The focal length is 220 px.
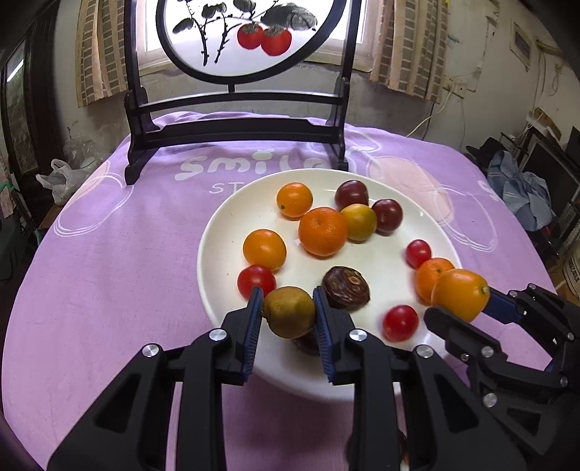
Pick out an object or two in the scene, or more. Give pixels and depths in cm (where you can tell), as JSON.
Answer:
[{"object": "round painted screen", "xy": [239, 33]}, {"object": "small yellow-green fruit", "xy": [289, 312], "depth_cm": 10.1}, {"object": "purple tablecloth", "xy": [108, 254], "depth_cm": 19.0}, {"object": "white plate", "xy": [218, 231], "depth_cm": 19.9}]

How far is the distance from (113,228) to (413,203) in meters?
0.373

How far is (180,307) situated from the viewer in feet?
0.558

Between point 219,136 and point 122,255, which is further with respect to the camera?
point 219,136

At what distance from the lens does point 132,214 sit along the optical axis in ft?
0.765

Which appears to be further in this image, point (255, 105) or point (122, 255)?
point (255, 105)

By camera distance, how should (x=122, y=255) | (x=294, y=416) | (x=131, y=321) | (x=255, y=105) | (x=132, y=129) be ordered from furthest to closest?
(x=255, y=105) → (x=132, y=129) → (x=122, y=255) → (x=131, y=321) → (x=294, y=416)

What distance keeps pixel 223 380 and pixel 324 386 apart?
81mm

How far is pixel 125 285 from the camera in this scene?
6.80 inches

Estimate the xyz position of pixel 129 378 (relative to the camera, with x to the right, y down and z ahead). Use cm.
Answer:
(-5.3, 4.7, 5.0)

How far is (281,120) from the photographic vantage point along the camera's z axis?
1.056 feet

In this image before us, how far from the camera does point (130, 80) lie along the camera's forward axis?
22.3cm

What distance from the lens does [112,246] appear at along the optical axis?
19.8 cm

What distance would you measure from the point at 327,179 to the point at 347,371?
240 millimetres

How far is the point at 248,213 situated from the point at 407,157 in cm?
33.5

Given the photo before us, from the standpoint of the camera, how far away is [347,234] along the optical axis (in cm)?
20.5

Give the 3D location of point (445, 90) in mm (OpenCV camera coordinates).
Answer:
(772, -723, 690)

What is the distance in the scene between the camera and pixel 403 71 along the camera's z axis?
52.9 centimetres
